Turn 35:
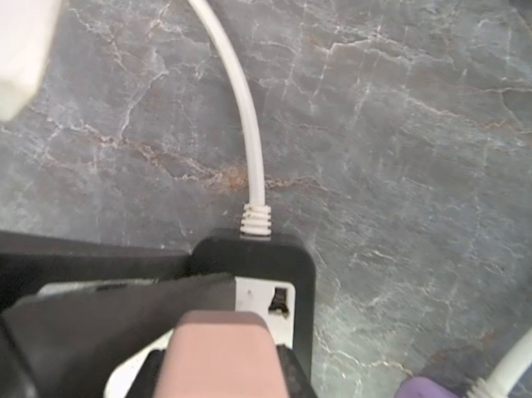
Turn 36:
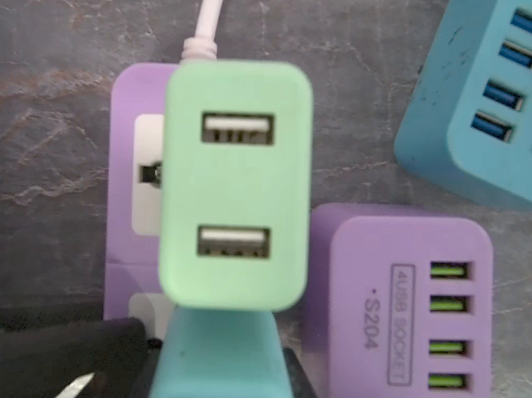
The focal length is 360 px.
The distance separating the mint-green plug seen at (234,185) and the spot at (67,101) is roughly 4.0 inches.
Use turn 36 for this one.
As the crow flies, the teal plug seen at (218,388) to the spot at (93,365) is 1.8 inches.
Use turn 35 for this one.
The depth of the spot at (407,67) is 6.8 inches.
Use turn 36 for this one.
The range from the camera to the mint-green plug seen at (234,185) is 2.2 inches.
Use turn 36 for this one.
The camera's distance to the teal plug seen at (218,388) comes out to 2.4 inches.
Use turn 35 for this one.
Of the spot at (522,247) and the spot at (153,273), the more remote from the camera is the spot at (522,247).
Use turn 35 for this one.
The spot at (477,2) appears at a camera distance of 6.8 inches.
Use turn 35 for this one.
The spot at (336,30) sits 6.8 inches from the camera.
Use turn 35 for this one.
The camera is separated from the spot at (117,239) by 6.7 inches.
